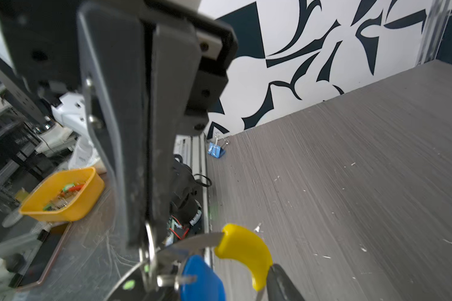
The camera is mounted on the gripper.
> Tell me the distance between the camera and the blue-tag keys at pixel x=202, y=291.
3.5 inches
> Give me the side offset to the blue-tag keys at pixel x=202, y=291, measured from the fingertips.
left by 0.3 inches
